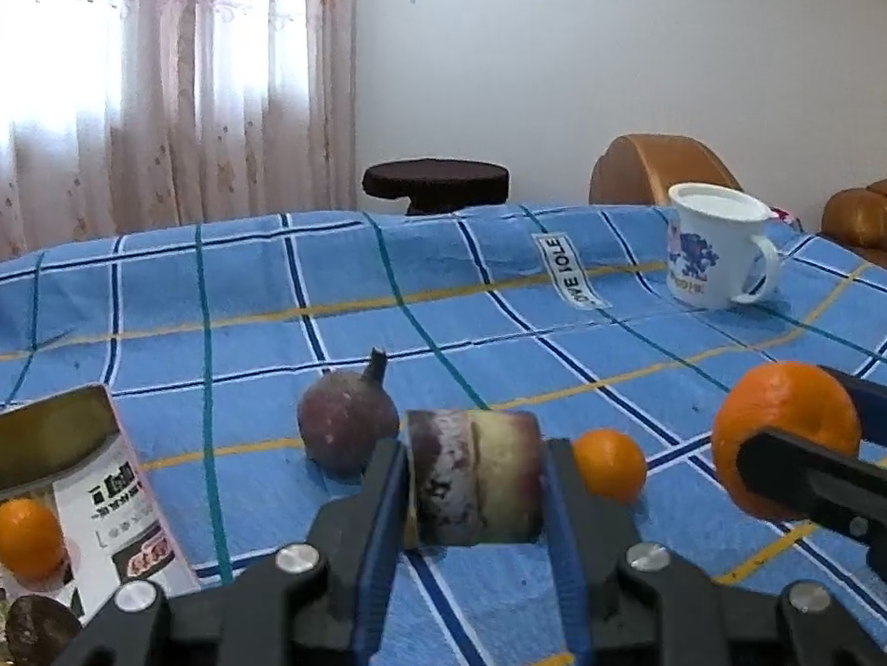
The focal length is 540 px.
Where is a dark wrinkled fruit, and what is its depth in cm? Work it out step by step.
Position in the image: (347, 410)
Edge pixels: (304, 444), (391, 400)
Apparent size = √((391 - 304)² + (444 - 400)²) = 97 px
Real size ≈ 4.6 cm
Depth = focal length × real size / apparent size = 540 × 4.6 / 97 = 25.6 cm
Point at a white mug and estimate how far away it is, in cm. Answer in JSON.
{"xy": [713, 237], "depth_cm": 43.2}
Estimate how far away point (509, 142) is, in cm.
250.3
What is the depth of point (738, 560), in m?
0.198
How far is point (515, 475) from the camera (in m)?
0.112
